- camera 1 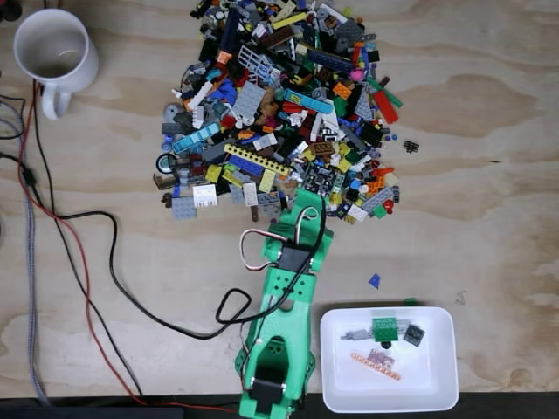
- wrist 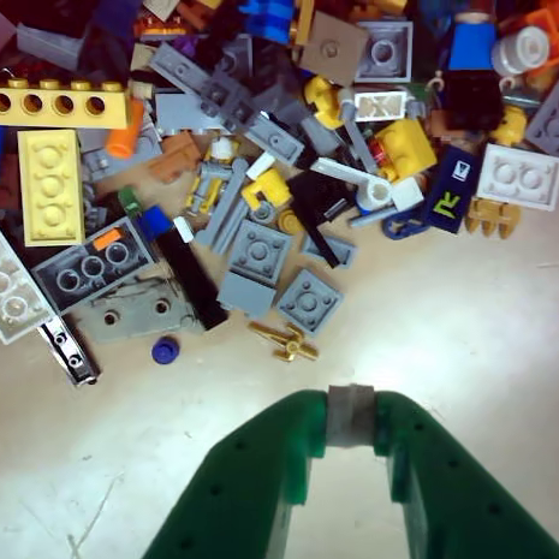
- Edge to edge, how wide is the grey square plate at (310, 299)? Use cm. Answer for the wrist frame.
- 1.7 cm.
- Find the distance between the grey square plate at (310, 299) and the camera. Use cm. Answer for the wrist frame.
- 14.0 cm.
